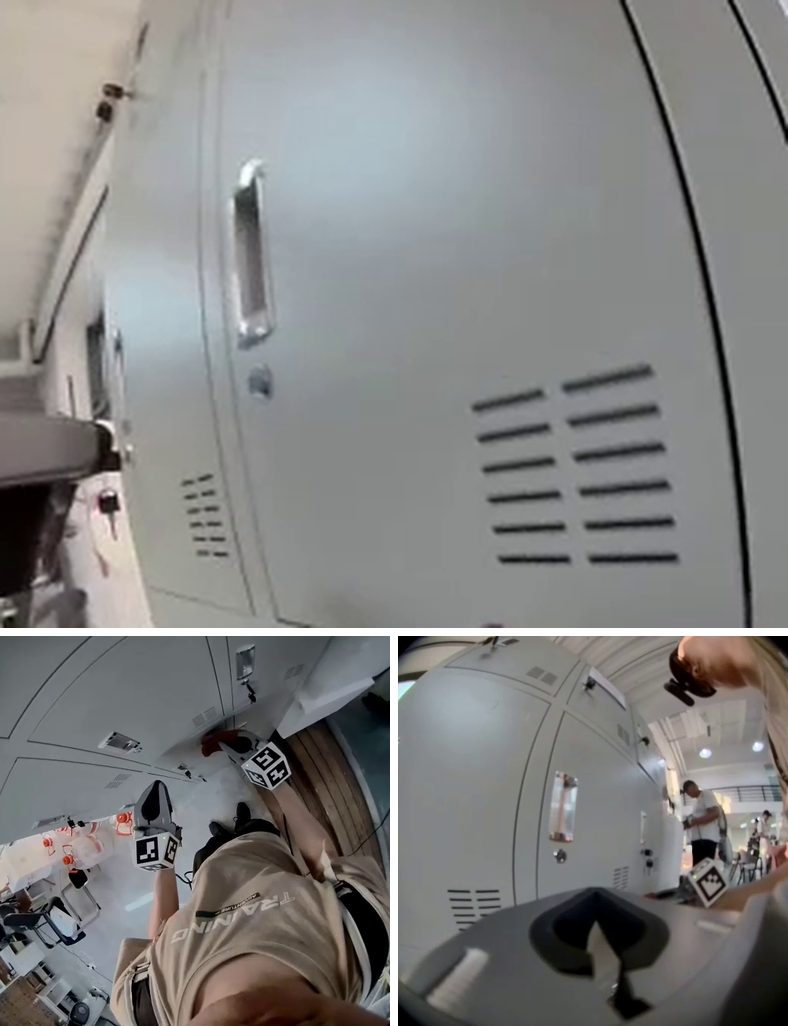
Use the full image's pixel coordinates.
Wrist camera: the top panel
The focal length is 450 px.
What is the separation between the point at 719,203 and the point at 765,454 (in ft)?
0.237

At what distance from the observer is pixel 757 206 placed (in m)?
0.104

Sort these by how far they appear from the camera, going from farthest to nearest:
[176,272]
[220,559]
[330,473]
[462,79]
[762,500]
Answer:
[176,272], [220,559], [330,473], [462,79], [762,500]

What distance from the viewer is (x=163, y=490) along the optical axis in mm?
381

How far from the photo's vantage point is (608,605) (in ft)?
0.363

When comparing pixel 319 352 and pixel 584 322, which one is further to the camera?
pixel 319 352

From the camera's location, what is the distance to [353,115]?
23.1 cm

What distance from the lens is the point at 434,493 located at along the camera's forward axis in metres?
0.167

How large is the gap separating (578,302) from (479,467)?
68 mm

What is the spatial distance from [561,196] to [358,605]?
19.8 cm

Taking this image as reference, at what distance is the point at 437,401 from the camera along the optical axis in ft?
0.564

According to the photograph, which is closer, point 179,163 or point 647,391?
point 647,391

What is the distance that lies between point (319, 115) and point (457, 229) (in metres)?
0.123

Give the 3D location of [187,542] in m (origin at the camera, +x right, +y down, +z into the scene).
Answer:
(-0.180, 0.174, 0.342)

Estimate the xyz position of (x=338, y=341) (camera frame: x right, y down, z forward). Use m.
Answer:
(-0.026, 0.012, 0.217)

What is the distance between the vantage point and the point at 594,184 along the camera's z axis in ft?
0.459

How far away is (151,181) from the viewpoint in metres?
0.450
